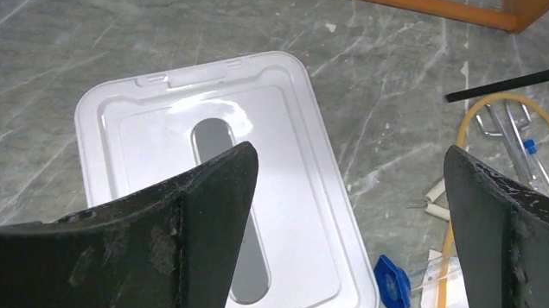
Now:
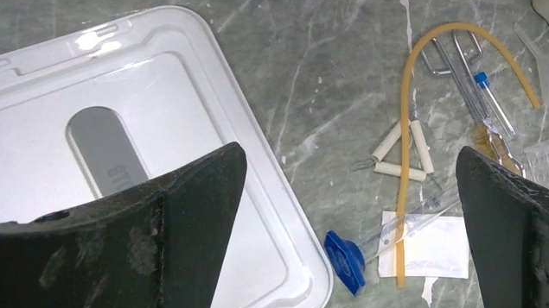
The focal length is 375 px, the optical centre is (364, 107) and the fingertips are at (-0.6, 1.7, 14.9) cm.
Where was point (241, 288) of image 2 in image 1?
[294, 294]
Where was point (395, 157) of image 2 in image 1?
[445, 203]
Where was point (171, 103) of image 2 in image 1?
[269, 123]
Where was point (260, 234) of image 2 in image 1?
[321, 247]
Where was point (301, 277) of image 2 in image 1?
[351, 293]
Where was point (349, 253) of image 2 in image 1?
[398, 275]
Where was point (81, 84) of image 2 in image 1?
[209, 100]
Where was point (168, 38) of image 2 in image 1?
[275, 75]
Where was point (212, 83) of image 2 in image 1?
[302, 113]
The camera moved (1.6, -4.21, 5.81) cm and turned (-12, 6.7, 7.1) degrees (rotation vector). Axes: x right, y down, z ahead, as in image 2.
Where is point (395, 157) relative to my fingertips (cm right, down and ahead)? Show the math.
Same point in image 1: (445, 203)
Lens distortion: small
With the camera's turn undone = (445, 203) rotated by (12, -6.7, -7.1) degrees = (404, 114)
Disparity in y = 114 - 157 = -43 px
Pixels from centre = 114 - 107 = 7 px
Depth = (focal length * move down - pixels from centre * move ahead) / disparity = (375 * (-4.21) - 7 * 5.81) / (-43) = (-1578.75 - 40.67) / (-43) = -1619.42 / (-43) = 37.7 cm
Right of the camera = (x - centre x) * depth / focal length = (395 - 364) * 37.7 / 375 = 3.1 cm
Down from the camera = (y - centre y) * depth / focal length = (157 - 107) * 37.7 / 375 = 5.0 cm
Offset = (right, down, depth) - fingertips = (3.1, 5.0, 37.7) - (-0.6, 1.7, 14.9) = (3.7, 3.3, 22.8) cm
If I closed now, would that point be between the fingertips? no
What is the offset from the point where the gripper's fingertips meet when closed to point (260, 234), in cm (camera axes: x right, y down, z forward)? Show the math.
Same point in image 1: (321, 247)
Lens distortion: small
With the camera's turn undone = (321, 247) rotated by (12, -6.7, -7.1) degrees = (292, 171)
Disparity in y = 171 - 234 = -63 px
Pixels from centre = 171 - 107 = 64 px
Depth = (focal length * move down - pixels from centre * move ahead) / disparity = (375 * (-4.21) - 64 * 5.81) / (-63) = (-1578.75 - 371.84) / (-63) = -1950.59 / (-63) = 31.0 cm
Right of the camera = (x - centre x) * depth / focal length = (260 - 364) * 31.0 / 375 = -8.6 cm
Down from the camera = (y - centre y) * depth / focal length = (234 - 107) * 31.0 / 375 = 10.5 cm
Offset = (right, down, depth) - fingertips = (-8.6, 10.5, 31.0) - (-0.6, 1.7, 14.9) = (-8.0, 8.8, 16.1) cm
If I closed now, would that point be between the fingertips? no
